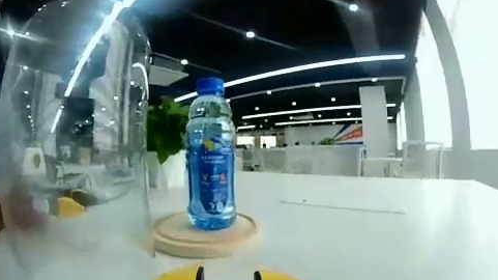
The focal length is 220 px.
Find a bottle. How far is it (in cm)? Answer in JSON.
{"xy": [211, 131], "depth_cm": 27.6}
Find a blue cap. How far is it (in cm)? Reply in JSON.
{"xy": [208, 84], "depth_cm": 28.9}
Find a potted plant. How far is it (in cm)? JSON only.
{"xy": [167, 117], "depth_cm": 65.6}
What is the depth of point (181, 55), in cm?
352.2
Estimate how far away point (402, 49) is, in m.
2.615
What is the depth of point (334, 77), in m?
4.017
